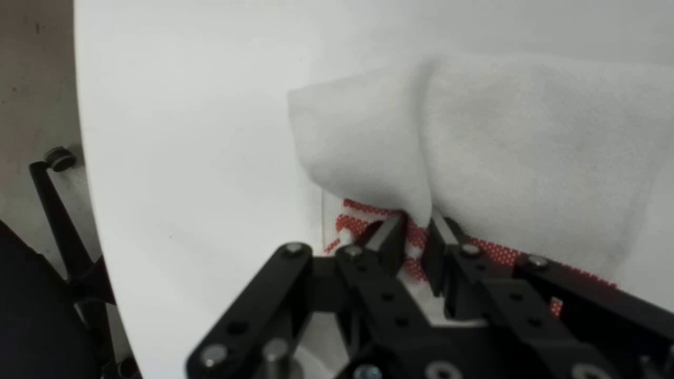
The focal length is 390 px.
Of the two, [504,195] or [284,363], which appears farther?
[504,195]

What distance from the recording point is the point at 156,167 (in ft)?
0.680

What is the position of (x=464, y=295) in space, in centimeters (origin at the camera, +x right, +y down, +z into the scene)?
(4.0, 3.4, 12.3)

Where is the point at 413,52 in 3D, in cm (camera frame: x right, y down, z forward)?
(3.3, -5.9, 16.6)

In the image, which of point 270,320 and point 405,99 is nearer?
point 270,320

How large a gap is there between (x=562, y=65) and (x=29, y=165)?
1399 millimetres

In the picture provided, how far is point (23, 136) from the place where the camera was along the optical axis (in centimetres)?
112.1

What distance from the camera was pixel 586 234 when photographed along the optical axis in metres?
0.150

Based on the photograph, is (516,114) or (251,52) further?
(251,52)

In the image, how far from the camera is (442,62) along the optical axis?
0.496 feet

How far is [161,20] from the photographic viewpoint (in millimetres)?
191

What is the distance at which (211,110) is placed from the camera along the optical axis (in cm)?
19.3

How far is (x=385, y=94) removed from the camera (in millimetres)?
151

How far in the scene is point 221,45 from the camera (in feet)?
0.609

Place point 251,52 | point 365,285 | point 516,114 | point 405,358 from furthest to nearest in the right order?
1. point 251,52
2. point 516,114
3. point 365,285
4. point 405,358

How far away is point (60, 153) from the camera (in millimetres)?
1055

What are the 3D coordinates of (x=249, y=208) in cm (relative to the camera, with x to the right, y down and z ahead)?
(-4.5, 0.9, 19.9)

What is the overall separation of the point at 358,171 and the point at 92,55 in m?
0.159

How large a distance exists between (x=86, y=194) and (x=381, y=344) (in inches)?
49.49

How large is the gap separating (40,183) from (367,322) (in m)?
1.195

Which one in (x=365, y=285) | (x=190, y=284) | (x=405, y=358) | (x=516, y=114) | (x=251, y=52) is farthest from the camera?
(x=190, y=284)

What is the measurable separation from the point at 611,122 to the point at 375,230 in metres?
0.094

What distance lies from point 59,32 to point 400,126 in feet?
4.065
